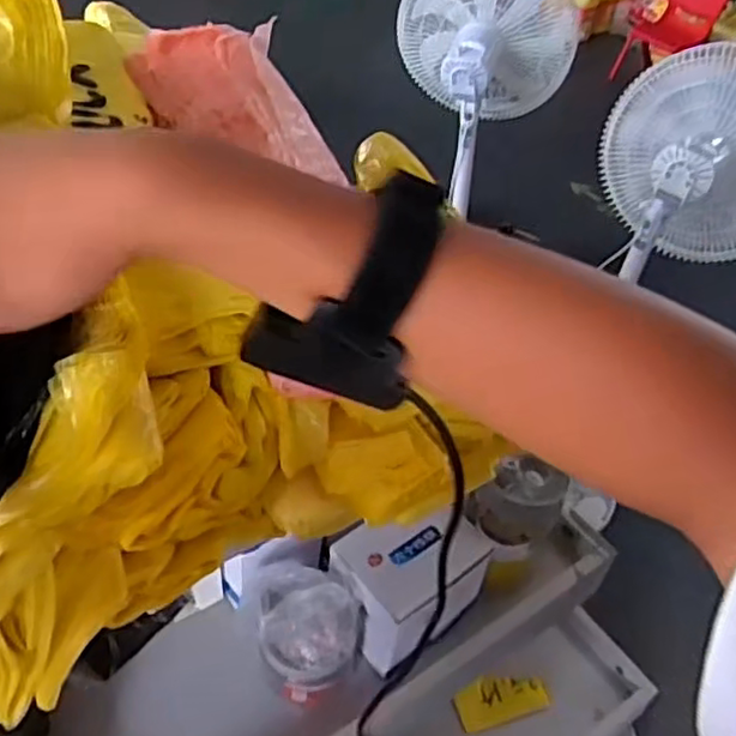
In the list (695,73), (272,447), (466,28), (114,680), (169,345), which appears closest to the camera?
(169,345)

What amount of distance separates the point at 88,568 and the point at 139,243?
0.188 metres

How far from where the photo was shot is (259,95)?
19.44 inches

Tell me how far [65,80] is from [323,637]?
45.8cm

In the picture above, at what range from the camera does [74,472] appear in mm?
297

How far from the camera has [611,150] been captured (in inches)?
68.08

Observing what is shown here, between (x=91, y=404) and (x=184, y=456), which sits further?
(x=184, y=456)

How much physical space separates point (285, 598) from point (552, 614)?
60.1cm

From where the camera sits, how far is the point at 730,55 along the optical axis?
152.8cm

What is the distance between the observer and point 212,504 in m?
0.397

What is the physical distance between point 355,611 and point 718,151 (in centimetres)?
137.9

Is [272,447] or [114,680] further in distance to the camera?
[114,680]

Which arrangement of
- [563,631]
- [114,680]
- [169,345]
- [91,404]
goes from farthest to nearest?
[563,631] > [114,680] > [169,345] > [91,404]

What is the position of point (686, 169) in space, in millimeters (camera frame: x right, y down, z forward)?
(606, -378, 1475)

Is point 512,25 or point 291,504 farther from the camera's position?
point 512,25

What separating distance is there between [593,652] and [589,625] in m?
0.041

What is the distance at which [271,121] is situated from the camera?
1.581 ft

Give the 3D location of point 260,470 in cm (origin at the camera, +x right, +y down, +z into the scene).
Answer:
(-5.6, 5.3, 40.2)

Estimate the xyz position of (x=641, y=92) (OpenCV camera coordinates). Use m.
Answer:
(0.584, -0.588, 1.645)

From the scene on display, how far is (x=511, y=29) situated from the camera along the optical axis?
1865mm

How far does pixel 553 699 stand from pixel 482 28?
4.868ft

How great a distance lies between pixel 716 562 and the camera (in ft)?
0.914

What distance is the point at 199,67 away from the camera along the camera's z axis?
503 millimetres
